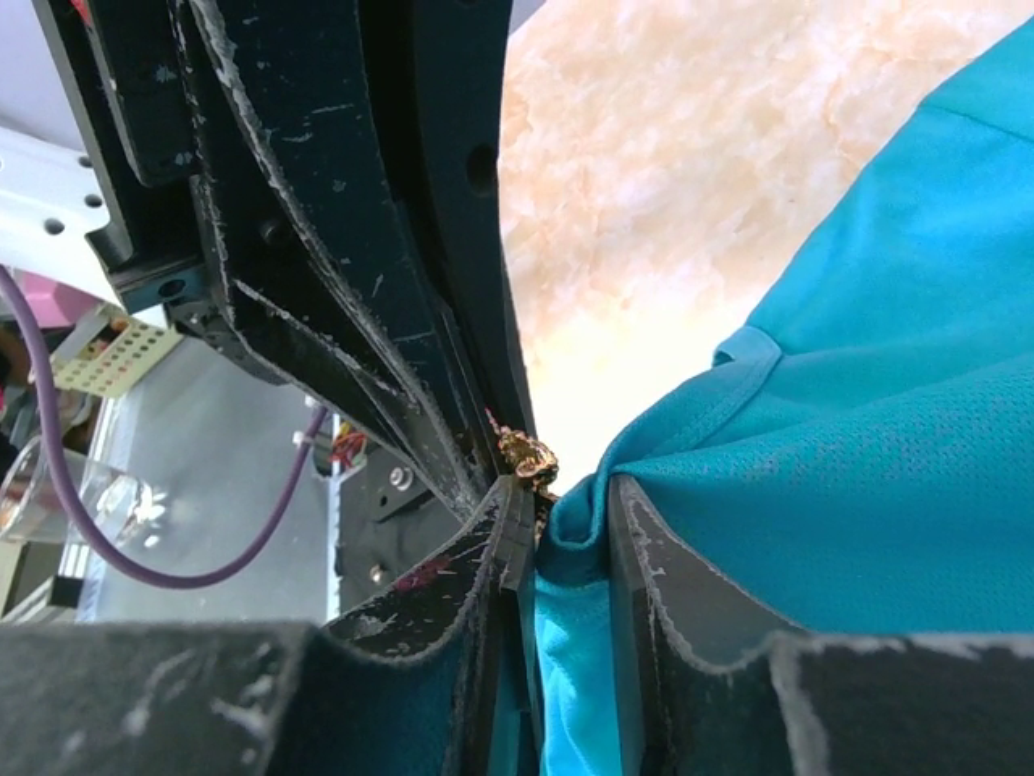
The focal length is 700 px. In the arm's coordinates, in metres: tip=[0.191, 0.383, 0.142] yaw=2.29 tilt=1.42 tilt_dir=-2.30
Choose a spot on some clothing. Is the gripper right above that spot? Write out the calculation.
Clothing: pixel (965, 451)
Where the gripper would land: (808, 604)
Offset right in the image ≈ 0.071 m
Offset up in the image ≈ 0.004 m
Image right, in the arm's axes = (cos(yaw), sin(yaw)) = (cos(2.29), sin(2.29)) = (-0.659, 0.752)
Image up, in the arm's axes = (-sin(yaw), cos(yaw)) = (-0.752, -0.659)
Move = offset right · image right + offset up · image up = 0.071 · (-0.659, 0.752) + 0.004 · (-0.752, -0.659) = (-0.050, 0.051) m
Goal = tip + move = (0.191, 0.383) + (-0.050, 0.051) = (0.141, 0.434) m
Length of the move = √((-0.050)² + 0.051²) = 0.071 m
Lined up (within 0.02 m)? 0.071 ≥ 0.02, so no
